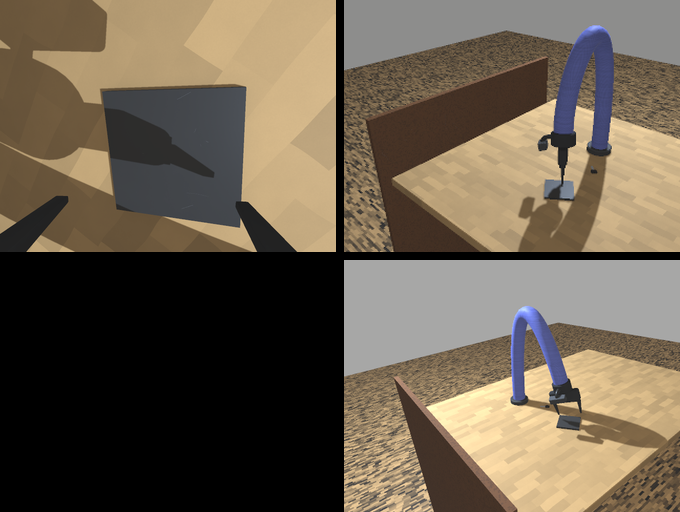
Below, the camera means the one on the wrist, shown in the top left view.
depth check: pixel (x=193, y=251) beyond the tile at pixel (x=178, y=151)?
Yep.

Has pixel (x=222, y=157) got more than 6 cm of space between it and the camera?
Yep.

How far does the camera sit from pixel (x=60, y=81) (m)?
Around 0.152 m.

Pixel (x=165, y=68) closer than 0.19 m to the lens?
Yep.

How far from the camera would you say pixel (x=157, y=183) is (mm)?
Around 142 mm.

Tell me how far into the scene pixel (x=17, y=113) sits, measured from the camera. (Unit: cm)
Around 17.1 cm.

